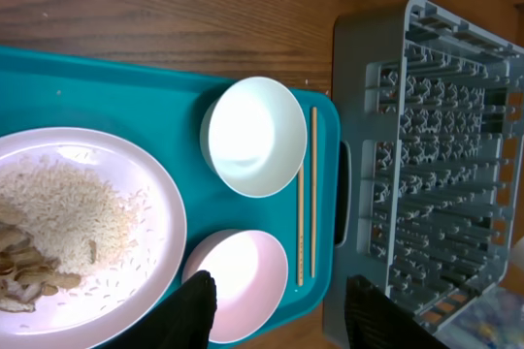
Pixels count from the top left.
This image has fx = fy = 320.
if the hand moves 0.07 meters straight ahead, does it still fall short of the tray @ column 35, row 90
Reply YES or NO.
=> YES
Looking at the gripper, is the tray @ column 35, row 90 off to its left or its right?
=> left
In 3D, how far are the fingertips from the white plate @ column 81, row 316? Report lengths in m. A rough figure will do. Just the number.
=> 0.26
